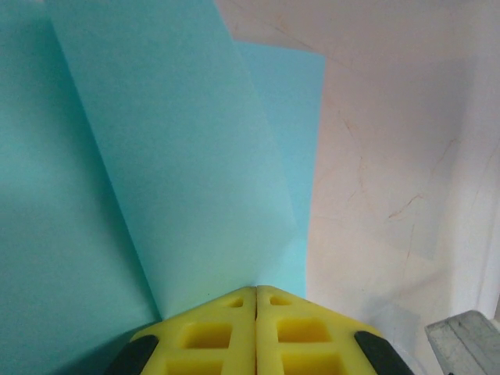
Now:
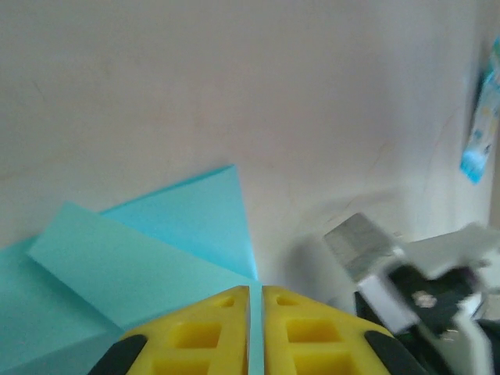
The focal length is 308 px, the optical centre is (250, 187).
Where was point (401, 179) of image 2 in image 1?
[458, 186]
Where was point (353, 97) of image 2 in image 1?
[437, 71]
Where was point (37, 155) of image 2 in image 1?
out of view
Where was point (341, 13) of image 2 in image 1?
out of view
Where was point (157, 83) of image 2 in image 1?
out of view
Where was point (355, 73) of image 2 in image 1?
[445, 43]
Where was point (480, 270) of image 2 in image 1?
out of view
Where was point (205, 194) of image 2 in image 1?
[273, 138]
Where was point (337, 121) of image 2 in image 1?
[418, 94]
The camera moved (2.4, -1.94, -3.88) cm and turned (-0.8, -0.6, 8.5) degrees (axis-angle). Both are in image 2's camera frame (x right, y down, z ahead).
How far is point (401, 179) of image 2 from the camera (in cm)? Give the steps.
In image 1: (458, 186)
Lens distortion: small
Without the rotation = (458, 186) rotated by (0.8, 0.6, -8.5) degrees = (460, 150)
Shift in x = 460 − 401 = 59 px
Pixels from centre = 460 − 250 = 210 px
Depth = (focal length × move right − pixels from centre × move ahead) / shift = (308 × 2.4 − 210 × (-3.88)) / 59 = (739.2 − (-814.8)) / 59 = 1554 / 59 = 26.3 cm
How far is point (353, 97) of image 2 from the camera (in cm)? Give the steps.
In image 1: (437, 71)
Lens distortion: small
Without the rotation = (437, 71) rotated by (0.8, 0.6, -8.5) degrees = (423, 38)
Shift in x = 423 − 353 = 70 px
Pixels from centre = 423 − 250 = 173 px
Depth = (focal length × move right − pixels from centre × move ahead) / shift = (308 × 2.4 − 173 × (-3.88)) / 70 = (739.2 − (-671.24)) / 70 = 1410.44 / 70 = 20.1 cm
